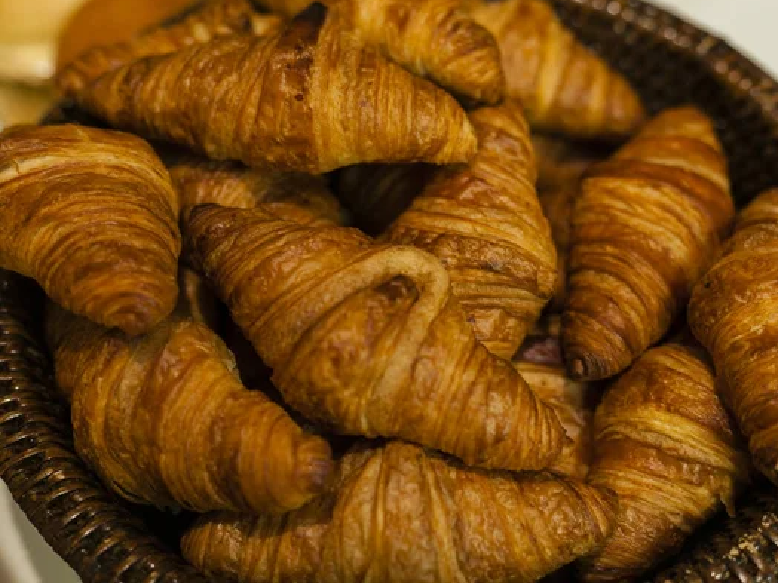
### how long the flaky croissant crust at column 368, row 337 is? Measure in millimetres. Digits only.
133

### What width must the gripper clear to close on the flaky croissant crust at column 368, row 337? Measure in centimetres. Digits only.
6.0

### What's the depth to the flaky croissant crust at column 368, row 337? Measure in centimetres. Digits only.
39.0

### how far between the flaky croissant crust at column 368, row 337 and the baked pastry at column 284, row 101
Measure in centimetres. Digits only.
9.5

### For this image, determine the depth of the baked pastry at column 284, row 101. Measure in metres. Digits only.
0.436

